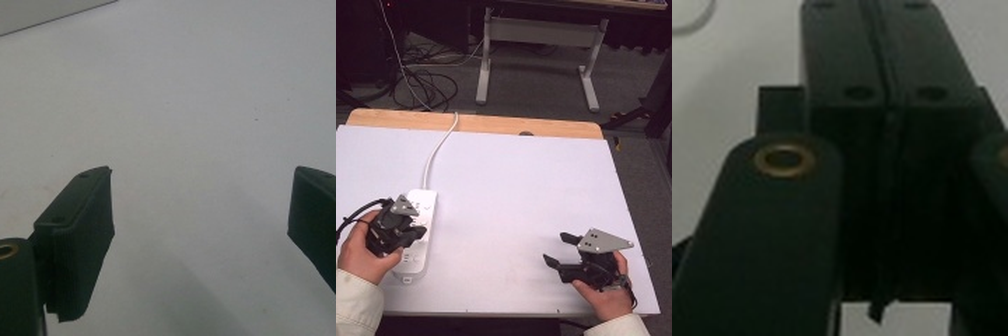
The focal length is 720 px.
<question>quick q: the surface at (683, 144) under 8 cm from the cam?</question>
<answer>Nope.</answer>
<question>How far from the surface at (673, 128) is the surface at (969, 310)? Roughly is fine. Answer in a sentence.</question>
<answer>It's about 7 cm.</answer>
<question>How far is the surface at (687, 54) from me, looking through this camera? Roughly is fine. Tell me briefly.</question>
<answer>About 13 cm.</answer>
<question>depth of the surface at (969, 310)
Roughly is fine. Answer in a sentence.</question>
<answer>Its depth is about 8 cm.</answer>
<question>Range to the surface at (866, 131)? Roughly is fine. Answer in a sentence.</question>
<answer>I'd say 8 cm.</answer>
